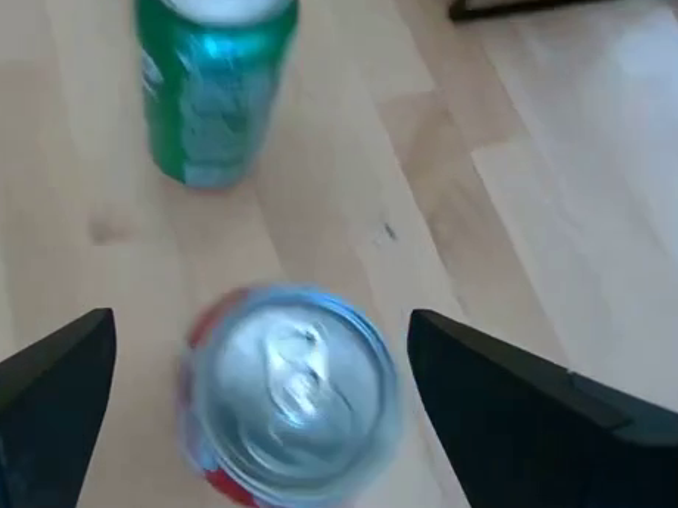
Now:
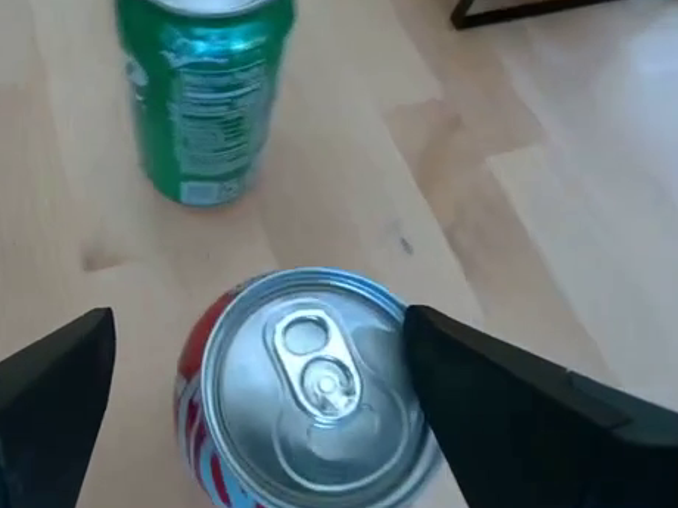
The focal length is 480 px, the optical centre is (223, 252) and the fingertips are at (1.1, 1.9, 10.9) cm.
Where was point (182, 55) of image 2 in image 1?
[193, 58]
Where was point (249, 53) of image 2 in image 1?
[256, 60]
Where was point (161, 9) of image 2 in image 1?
[177, 16]
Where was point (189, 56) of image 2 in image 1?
[200, 60]
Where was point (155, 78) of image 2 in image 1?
[168, 77]
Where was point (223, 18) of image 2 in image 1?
[234, 28]
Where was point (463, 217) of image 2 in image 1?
[444, 207]
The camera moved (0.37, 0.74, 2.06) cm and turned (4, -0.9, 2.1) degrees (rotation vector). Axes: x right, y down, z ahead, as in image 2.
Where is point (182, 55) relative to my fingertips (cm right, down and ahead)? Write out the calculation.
Same point in image 1: (193, 58)
Lens distortion: small
Without the rotation = (193, 58) rotated by (-4, 0.9, -2.1) degrees = (195, 97)
Shift in y = 97 − 55 = 42 px
Pixels from centre = 97 − 252 = -155 px
Depth = (focal length × move down − pixels from centre × move ahead) / shift = (480 × 0.74 − (-155) × 2.06) / 42 = (355.2 − (-319.3)) / 42 = 674.5 / 42 = 16.1 cm
Right of the camera = (x − centre x) × depth / focal length = (182 − 223) × 16.1 / 480 = -1.4 cm
Down from the camera = (y − centre y) × depth / focal length = (55 − 252) × 16.1 / 480 = -6.6 cm
From the fingertips = (right, down, depth) − fingertips = (-1.4, -6.6, 16.1) − (1.1, 1.9, 10.9) = (-2.5, -8.5, 5.2) cm
Between the fingers? no
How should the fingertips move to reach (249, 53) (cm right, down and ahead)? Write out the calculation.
Same point in image 1: (256, 60)
Lens distortion: small
Without the rotation = (256, 60) rotated by (-4, 0.9, -2.1) degrees = (256, 97)
Shift in y = 97 − 53 = 44 px
Pixels from centre = 97 − 252 = -155 px
Depth = (focal length × move down − pixels from centre × move ahead) / shift = (480 × 0.74 − (-155) × 2.06) / 44 = (355.2 − (-319.3)) / 44 = 674.5 / 44 = 15.3 cm
Right of the camera = (x − centre x) × depth / focal length = (249 − 223) × 15.3 / 480 = 0.8 cm
Down from the camera = (y − centre y) × depth / focal length = (53 − 252) × 15.3 / 480 = -6.3 cm
From the fingertips = (right, down, depth) − fingertips = (0.8, -6.3, 15.3) − (1.1, 1.9, 10.9) = (-0.3, -8.2, 4.4) cm
Between the fingers? no
